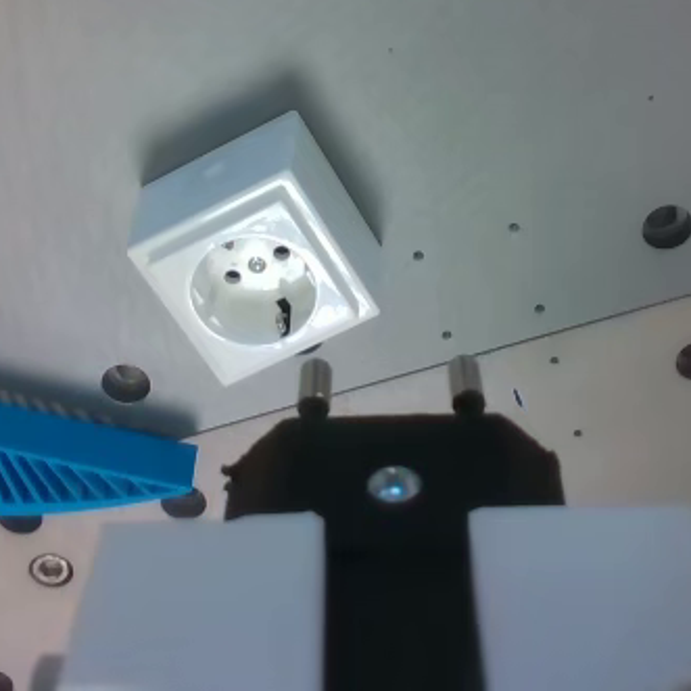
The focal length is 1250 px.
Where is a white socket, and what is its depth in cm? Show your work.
Position in the image: (251, 243)
Opposite edges: (163, 301), (354, 202)
Size in pixels = sqrt((354 - 163)^2 + (301 - 202)^2) = 215 px
True size ≈ 7.5 cm
Depth = focal length * true size / size in pixels = 1250 * 7.5 / 215 = 43.6 cm
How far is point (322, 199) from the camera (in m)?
0.410
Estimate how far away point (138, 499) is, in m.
0.466
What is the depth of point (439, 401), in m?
0.485
